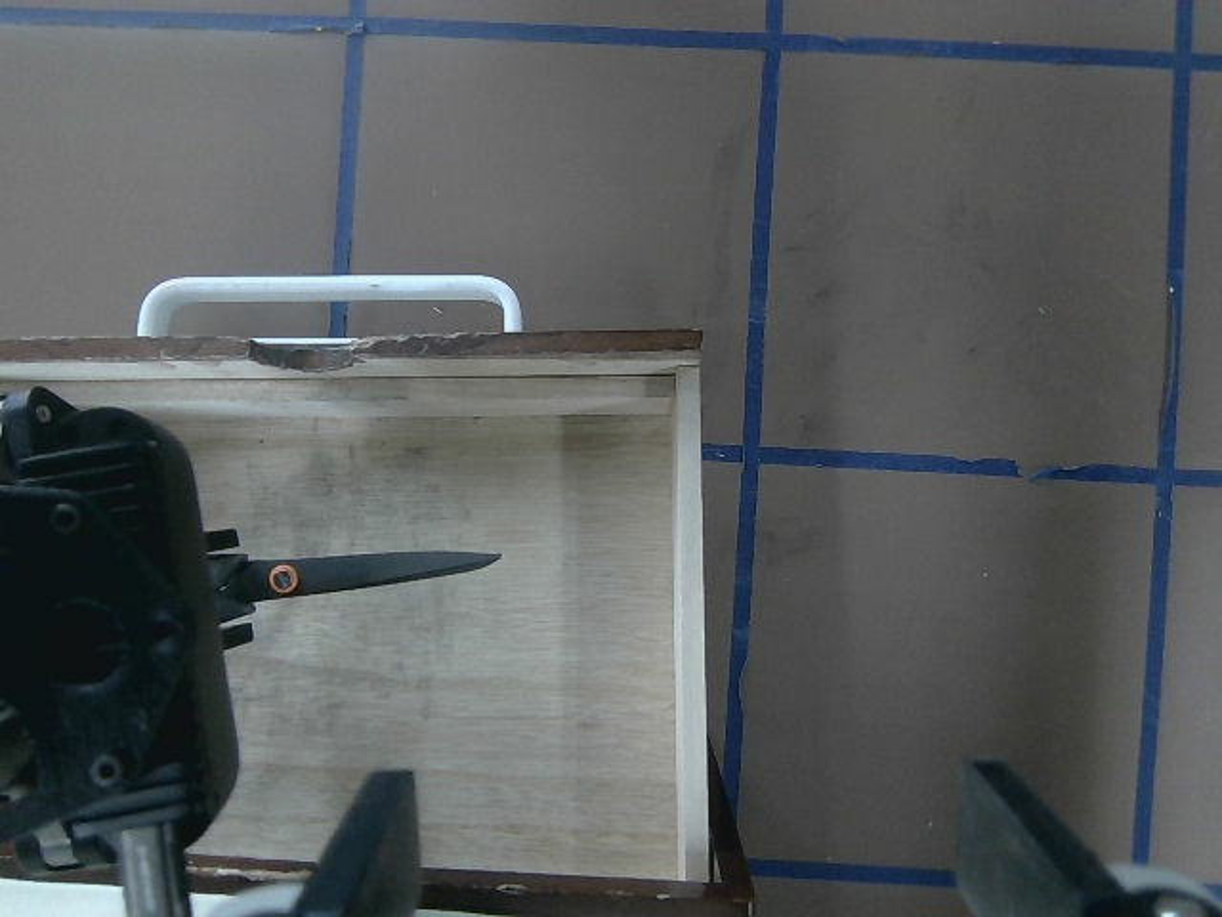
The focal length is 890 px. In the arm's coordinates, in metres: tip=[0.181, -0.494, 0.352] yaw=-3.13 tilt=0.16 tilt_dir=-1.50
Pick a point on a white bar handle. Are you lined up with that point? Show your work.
White bar handle: pixel (167, 297)
Going straight down, the gripper lands at: (653, 622)
Offset right in the picture ≈ -0.205 m
Offset up in the picture ≈ 0.145 m
Picture right, in the arm's axes = (cos(yaw), sin(yaw)) = (cos(-3.13), sin(-3.13)) = (-1.000, -0.012)
Picture up, in the arm's axes = (-sin(yaw), cos(yaw)) = (0.012, -1.000)
Move = offset right × picture right + offset up × picture up = -0.205 × (-1.000, -0.012) + 0.145 × (0.012, -1.000) = (0.207, -0.143) m
Goal = tip + move = (0.181, -0.494) + (0.207, -0.143) = (0.388, -0.637) m
Distance to move = √(0.207² + (-0.143)²) = 0.252 m
Lined up (within 0.02 m)? 0.252 ≥ 0.02, so no
